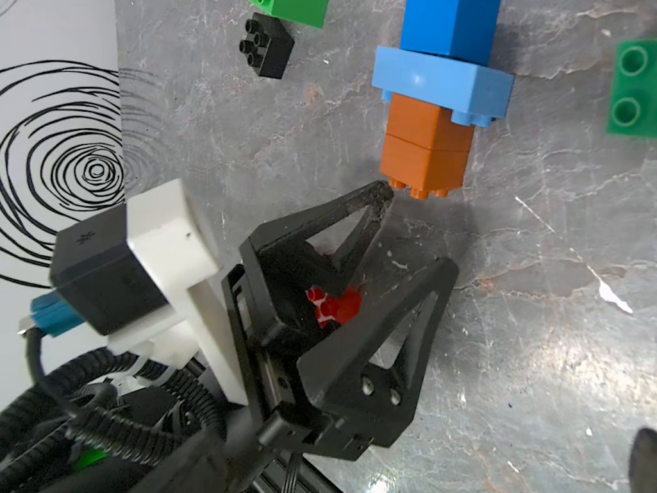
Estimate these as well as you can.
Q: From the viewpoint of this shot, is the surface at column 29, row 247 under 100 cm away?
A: Yes.
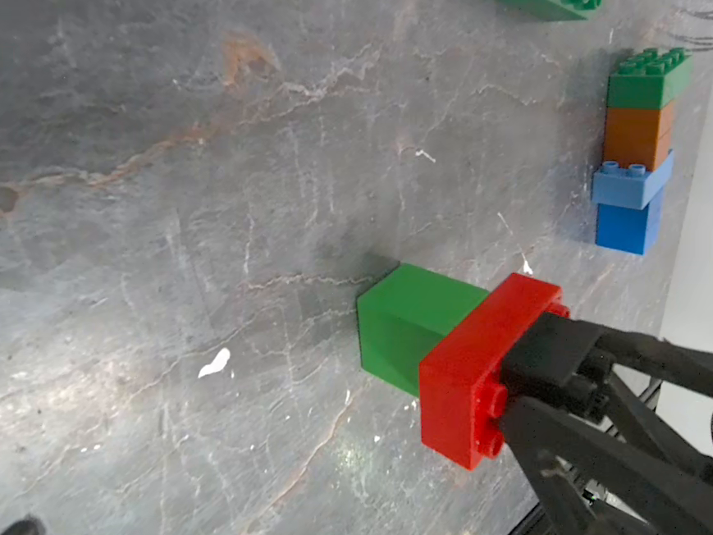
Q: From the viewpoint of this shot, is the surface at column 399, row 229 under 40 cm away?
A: Yes.
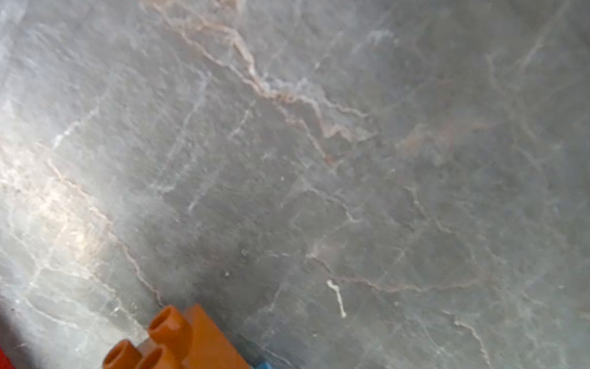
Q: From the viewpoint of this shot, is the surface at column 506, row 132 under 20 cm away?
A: Yes.
